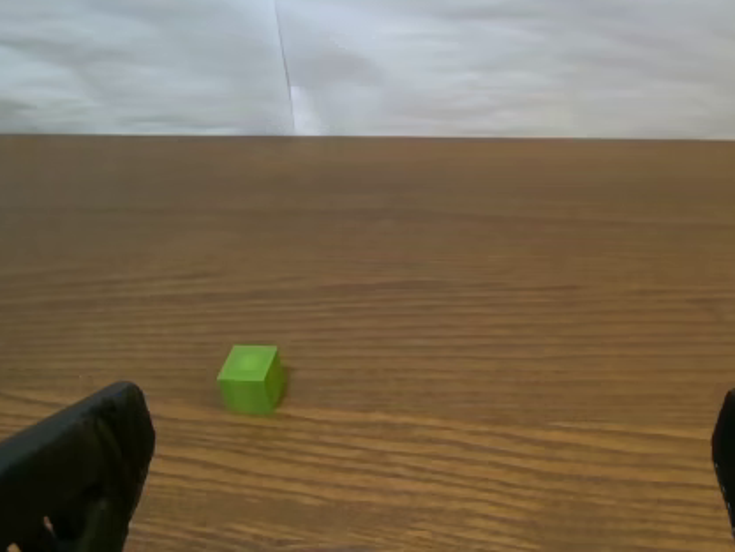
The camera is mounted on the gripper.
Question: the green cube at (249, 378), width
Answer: Around 0.036 metres across.

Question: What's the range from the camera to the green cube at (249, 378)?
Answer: It's about 0.310 metres away.

